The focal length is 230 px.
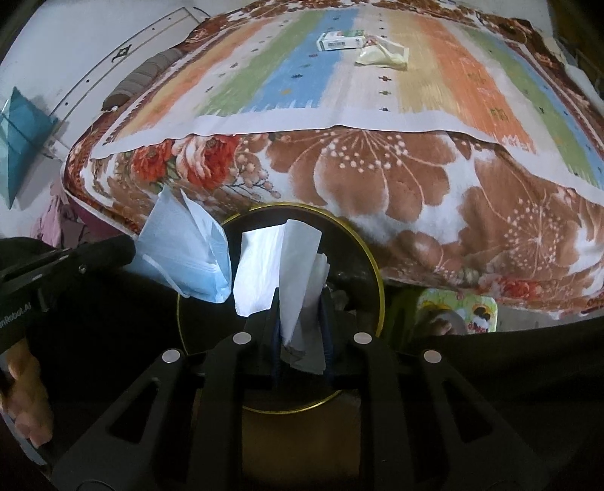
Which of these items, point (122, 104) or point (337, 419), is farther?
point (122, 104)

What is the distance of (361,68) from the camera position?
11.94 inches

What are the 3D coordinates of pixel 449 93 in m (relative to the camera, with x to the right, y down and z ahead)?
(0.222, -0.216, 0.240)

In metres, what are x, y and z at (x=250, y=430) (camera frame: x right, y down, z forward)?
(-0.061, 0.237, 0.210)

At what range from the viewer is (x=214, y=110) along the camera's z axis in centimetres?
32.1

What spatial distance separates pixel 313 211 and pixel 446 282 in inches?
9.58

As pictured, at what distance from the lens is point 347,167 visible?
231 mm

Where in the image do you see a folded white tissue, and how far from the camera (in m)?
(264, 264), 0.138 m

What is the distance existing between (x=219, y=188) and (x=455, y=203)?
29.7cm

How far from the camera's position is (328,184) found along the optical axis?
0.247 m

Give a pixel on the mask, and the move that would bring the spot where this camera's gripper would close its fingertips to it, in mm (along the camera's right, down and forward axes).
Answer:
(185,249), offset (-81, -29, 18)

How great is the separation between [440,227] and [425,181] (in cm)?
5.8

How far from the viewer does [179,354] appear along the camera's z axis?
0.064m

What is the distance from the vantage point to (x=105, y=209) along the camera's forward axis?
0.555 metres

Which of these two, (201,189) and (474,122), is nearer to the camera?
(474,122)

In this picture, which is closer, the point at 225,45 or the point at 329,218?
the point at 329,218

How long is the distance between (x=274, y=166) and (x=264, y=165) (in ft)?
0.044

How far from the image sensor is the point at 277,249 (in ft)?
0.455

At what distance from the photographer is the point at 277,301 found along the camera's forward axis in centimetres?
10.5
